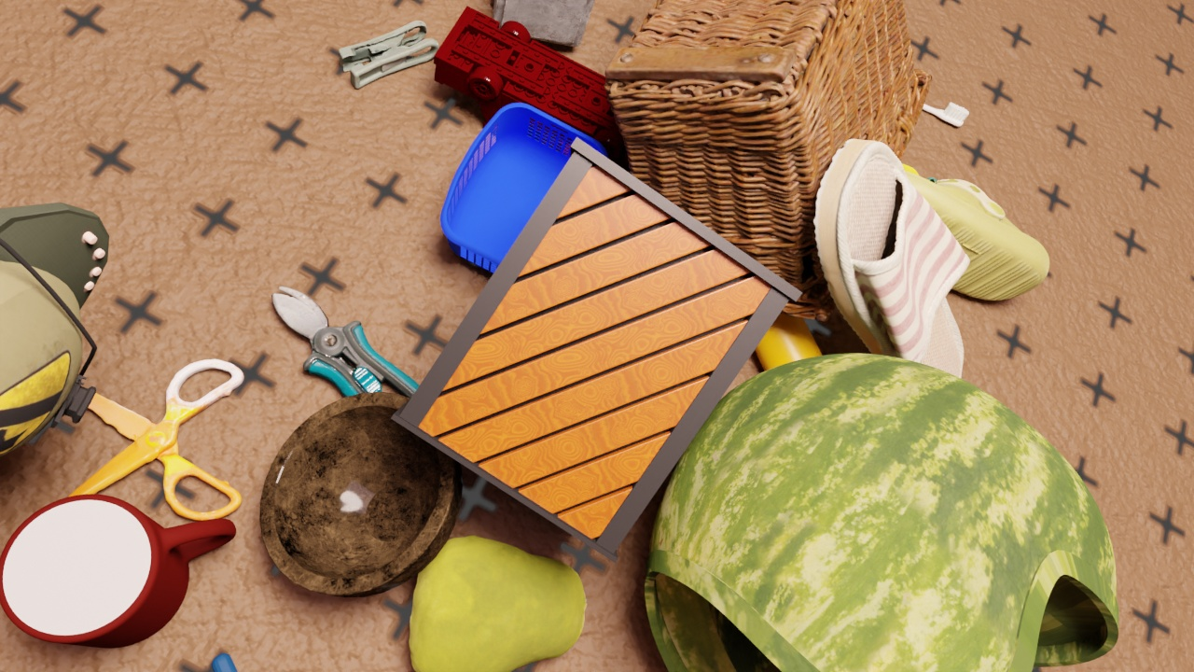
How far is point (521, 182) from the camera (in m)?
0.585
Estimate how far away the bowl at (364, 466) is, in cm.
51.9
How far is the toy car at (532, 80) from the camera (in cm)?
65.7
